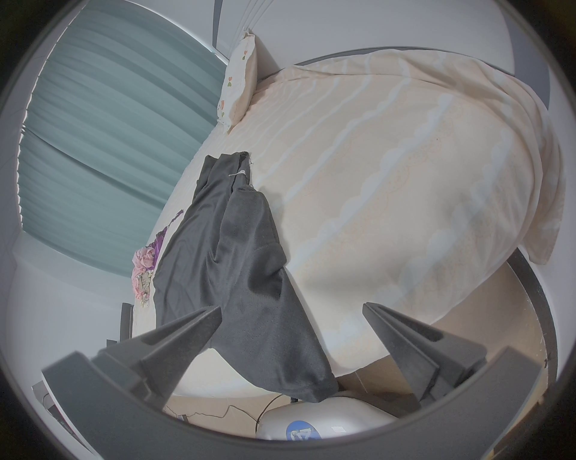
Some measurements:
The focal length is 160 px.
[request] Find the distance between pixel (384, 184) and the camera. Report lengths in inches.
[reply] It's roughly 4.7 inches from the lens.
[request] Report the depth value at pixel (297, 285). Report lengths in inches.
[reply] The camera is 5.5 inches from pixel (297, 285).
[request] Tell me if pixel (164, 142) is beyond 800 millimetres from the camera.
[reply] yes
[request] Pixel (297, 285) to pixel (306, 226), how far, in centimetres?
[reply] Close to 5.9 centimetres.
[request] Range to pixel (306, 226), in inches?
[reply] Its depth is about 6.3 inches.
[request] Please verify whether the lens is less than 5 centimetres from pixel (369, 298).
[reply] no
